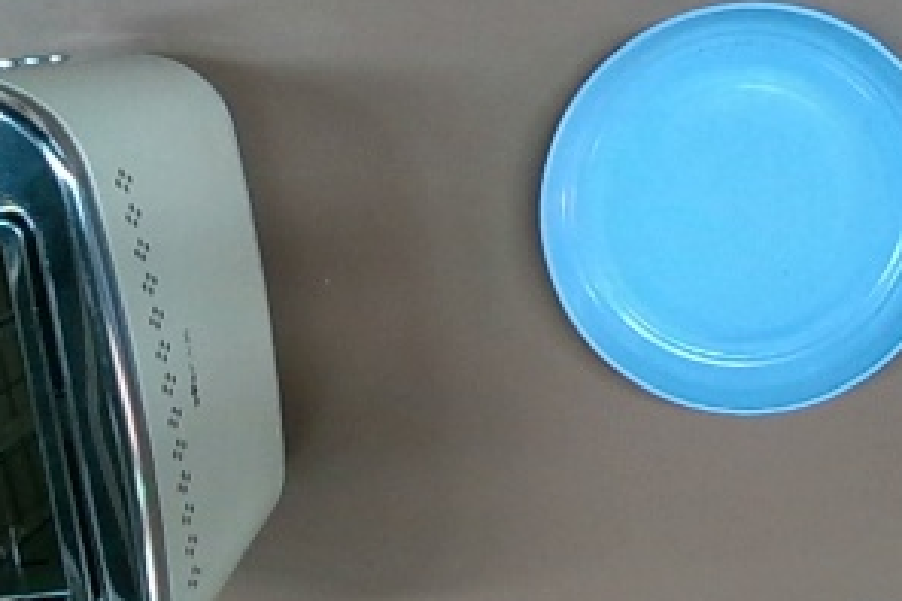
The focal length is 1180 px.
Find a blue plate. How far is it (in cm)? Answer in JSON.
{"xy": [748, 217], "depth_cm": 57.3}
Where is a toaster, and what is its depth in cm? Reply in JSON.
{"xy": [34, 217], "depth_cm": 39.9}
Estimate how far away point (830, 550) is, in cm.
61.0
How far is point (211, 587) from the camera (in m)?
0.48
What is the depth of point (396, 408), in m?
0.60
